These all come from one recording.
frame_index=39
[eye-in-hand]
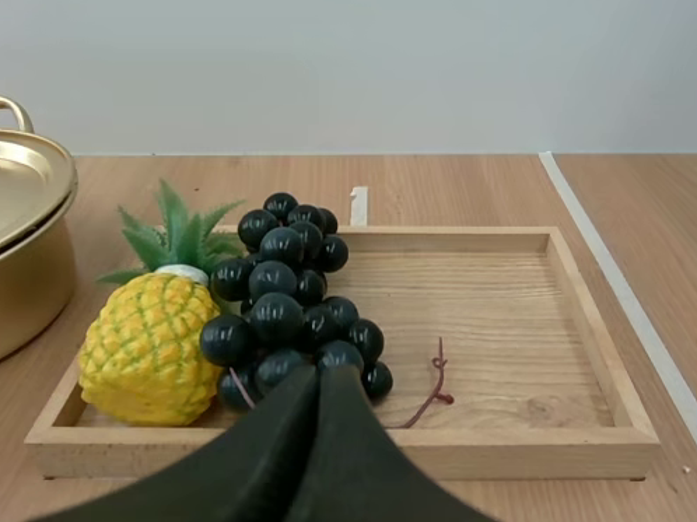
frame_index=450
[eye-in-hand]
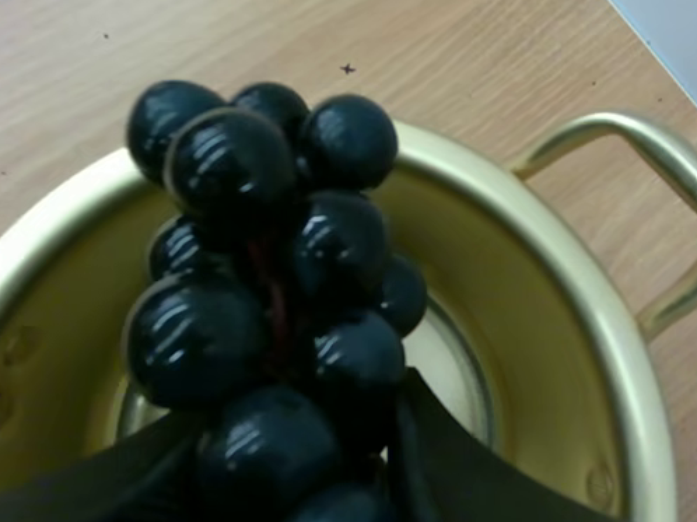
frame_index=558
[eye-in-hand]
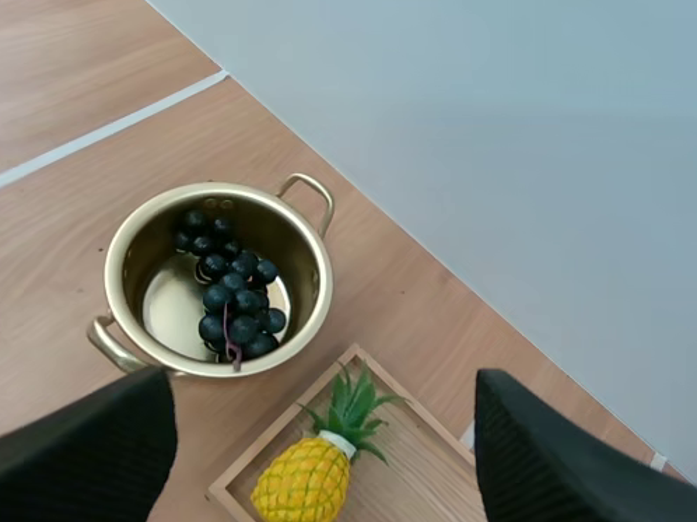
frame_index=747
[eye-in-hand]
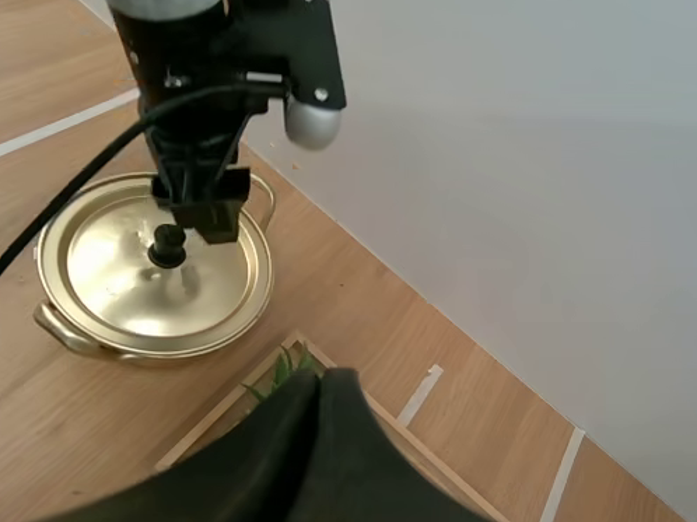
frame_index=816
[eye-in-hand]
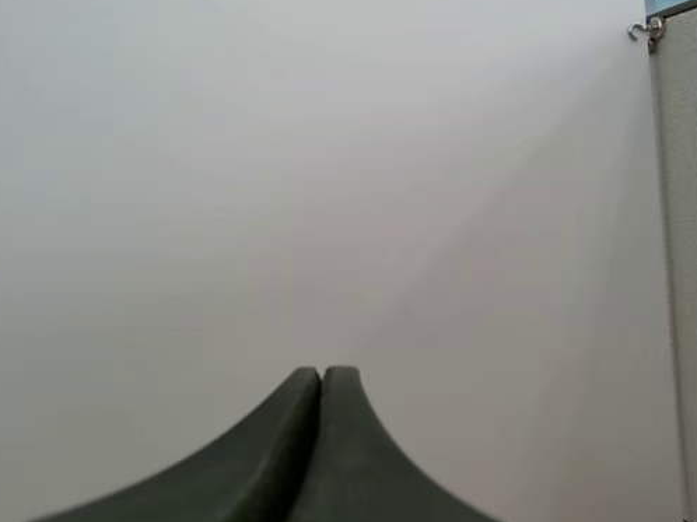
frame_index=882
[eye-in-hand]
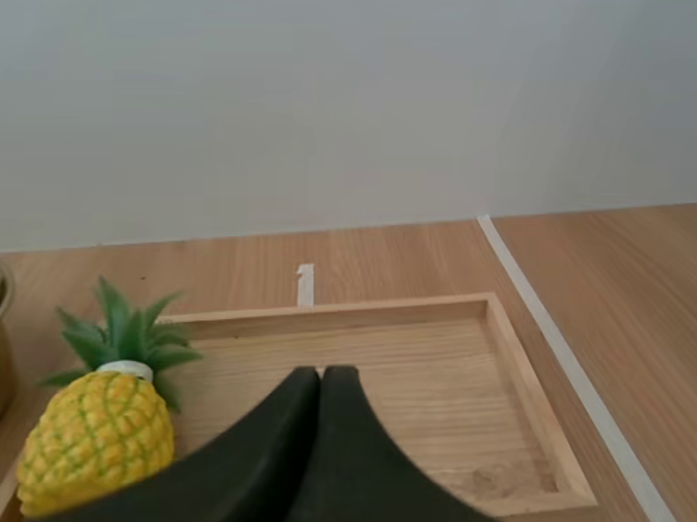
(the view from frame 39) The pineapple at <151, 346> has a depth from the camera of 21.8 cm.
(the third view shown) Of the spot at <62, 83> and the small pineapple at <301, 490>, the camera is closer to the small pineapple at <301, 490>.
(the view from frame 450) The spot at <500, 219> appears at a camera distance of 12.6 cm.
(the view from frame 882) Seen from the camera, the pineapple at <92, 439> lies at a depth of 22.1 cm.
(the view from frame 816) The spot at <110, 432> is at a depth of 55.2 cm.
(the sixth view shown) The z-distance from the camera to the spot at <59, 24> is 40.2 cm.
